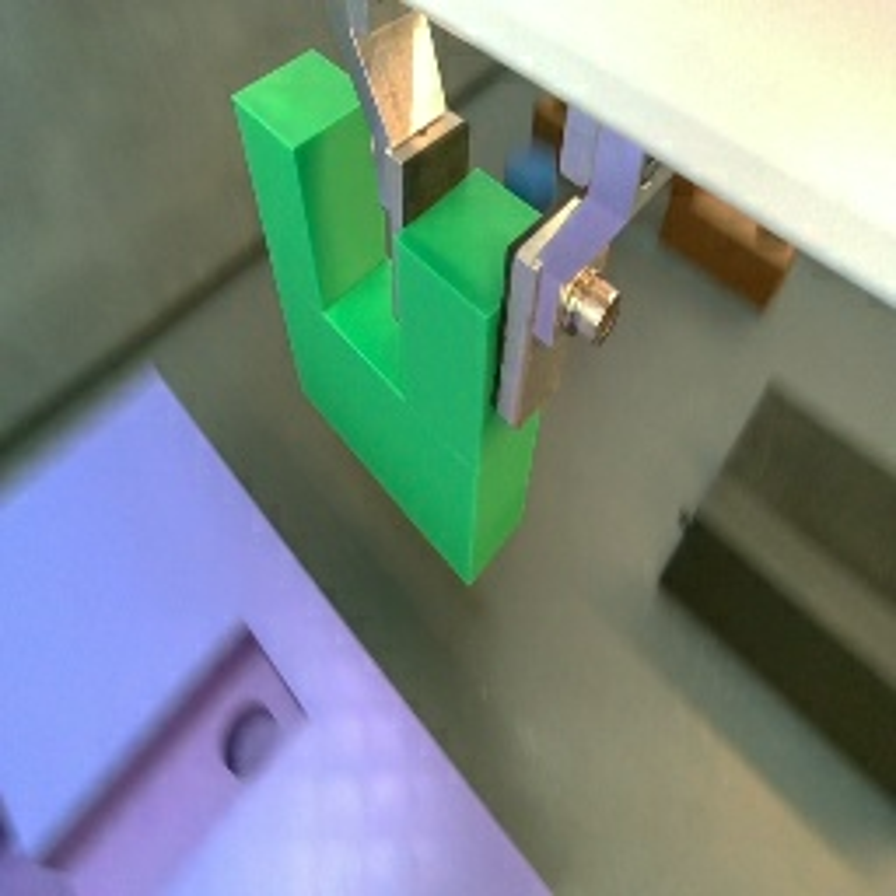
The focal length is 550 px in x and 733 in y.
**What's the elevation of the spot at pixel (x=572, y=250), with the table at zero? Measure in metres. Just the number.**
0.155

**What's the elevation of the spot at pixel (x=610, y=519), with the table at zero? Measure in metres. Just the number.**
0.000

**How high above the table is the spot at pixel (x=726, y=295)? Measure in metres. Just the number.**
0.000

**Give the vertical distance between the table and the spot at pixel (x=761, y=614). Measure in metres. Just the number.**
0.030

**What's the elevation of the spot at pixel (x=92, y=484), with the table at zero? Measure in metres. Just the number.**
0.055

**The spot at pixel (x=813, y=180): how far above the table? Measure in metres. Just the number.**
0.193

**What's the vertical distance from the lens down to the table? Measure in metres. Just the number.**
0.228

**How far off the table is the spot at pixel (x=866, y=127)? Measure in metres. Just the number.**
0.197

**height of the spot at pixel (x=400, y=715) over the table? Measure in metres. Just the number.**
0.054

